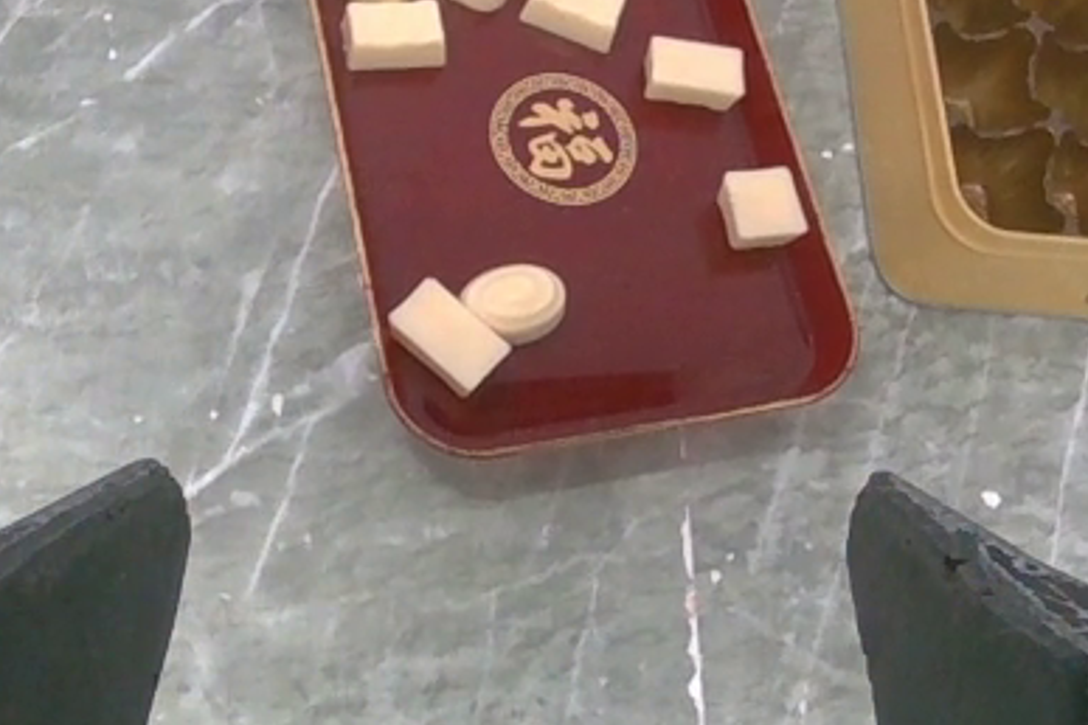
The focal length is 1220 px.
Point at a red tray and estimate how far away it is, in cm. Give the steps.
Location: (701, 335)
Opposite edges: (343, 172), (776, 87)
Apparent size = √((776 - 343)² + (172 - 87)²) = 441 px
Actual size ≈ 16.7 cm
Distance = focal length × actual size / apparent size = 1220 × 16.7 / 441 = 46.2 cm
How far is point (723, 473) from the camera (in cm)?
41.8
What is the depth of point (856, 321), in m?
0.45
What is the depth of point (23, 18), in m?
0.42
